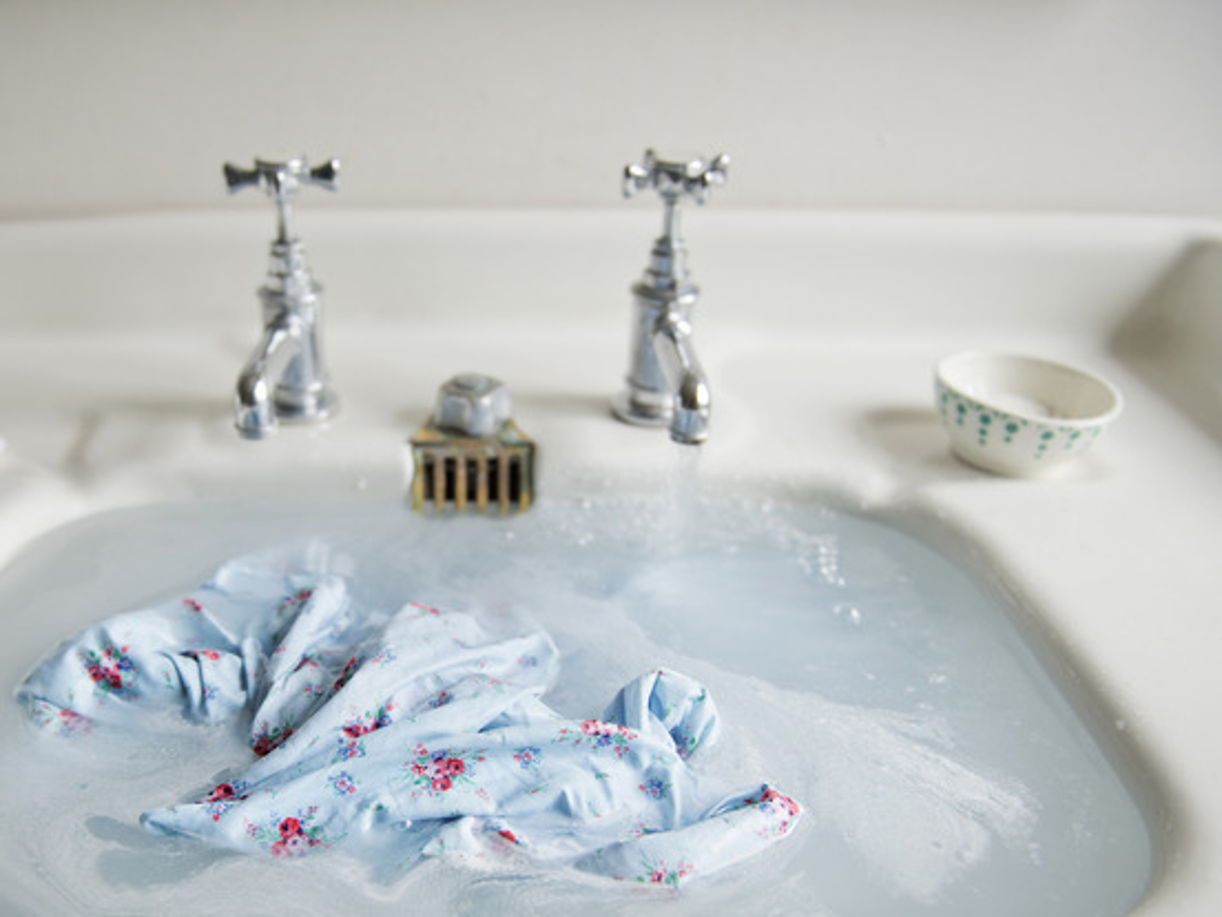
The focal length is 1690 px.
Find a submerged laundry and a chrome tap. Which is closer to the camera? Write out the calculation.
Submerged laundry: at (404, 736), depth ≈ 64.0 cm
Chrome tap: at (667, 308), depth ≈ 81.6 cm
Comparison: 64.0 < 81.6
Closer: submerged laundry
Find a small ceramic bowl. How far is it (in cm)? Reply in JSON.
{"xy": [1021, 410], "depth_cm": 82.7}
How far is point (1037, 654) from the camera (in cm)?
69.0
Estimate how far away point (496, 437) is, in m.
0.815
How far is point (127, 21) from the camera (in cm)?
88.8
